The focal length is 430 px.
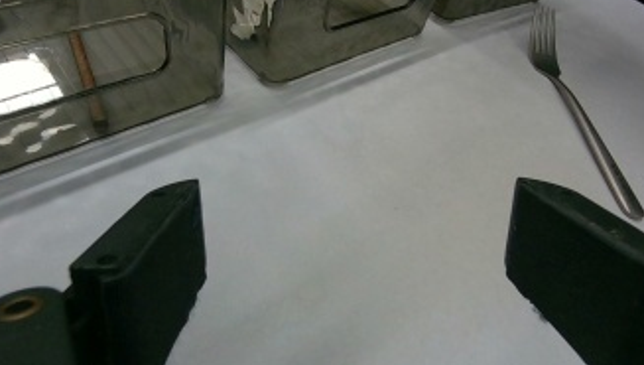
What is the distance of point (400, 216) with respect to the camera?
0.22 metres

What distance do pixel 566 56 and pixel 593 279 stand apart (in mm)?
346

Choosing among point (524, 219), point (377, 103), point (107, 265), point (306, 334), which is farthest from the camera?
point (377, 103)

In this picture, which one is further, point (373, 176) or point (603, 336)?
point (373, 176)

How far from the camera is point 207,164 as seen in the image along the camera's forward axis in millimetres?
213

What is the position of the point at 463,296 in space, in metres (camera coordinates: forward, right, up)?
(0.194, 0.064, -0.052)

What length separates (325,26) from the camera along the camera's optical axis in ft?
0.81

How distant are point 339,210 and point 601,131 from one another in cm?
21.2

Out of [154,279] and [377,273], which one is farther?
[377,273]

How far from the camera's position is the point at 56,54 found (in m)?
0.24

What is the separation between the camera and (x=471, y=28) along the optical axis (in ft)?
1.16

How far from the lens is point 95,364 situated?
0.217 feet

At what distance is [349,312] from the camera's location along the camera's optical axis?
0.18 m

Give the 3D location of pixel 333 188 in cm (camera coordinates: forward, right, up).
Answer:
(21.9, 0.6, -0.3)

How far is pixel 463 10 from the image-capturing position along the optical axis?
1.143 feet

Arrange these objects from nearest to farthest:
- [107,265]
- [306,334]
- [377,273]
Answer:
[107,265]
[306,334]
[377,273]

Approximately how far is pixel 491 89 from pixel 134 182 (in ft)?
0.79

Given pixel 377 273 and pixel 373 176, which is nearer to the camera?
pixel 377 273

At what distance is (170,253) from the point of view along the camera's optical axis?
0.08 m

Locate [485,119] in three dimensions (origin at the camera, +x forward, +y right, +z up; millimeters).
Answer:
(280, 107, 42)

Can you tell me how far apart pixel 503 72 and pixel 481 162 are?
0.11m

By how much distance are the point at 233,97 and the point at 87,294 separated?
194 mm
